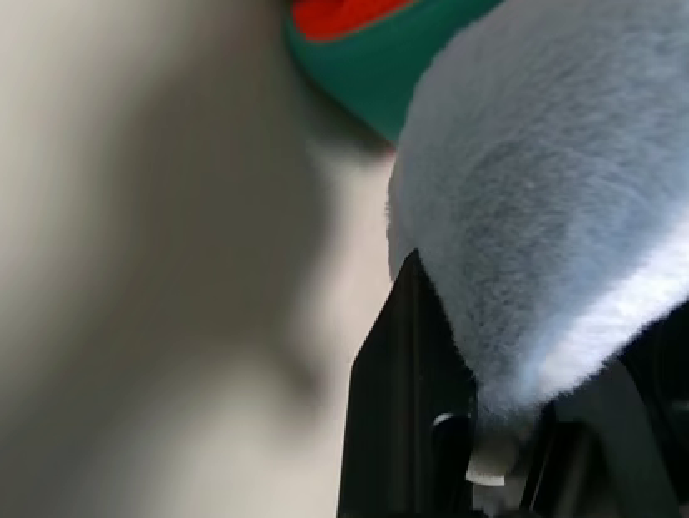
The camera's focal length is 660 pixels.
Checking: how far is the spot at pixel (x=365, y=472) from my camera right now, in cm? 7.8 centimetres
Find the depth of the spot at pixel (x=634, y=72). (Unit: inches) 3.1 inches
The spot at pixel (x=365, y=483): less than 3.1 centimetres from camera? no
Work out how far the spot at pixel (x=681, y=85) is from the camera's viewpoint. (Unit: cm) 7.6 centimetres
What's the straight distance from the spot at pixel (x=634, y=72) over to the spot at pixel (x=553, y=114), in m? 0.011 metres
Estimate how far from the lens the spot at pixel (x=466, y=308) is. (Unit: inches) 3.8 inches
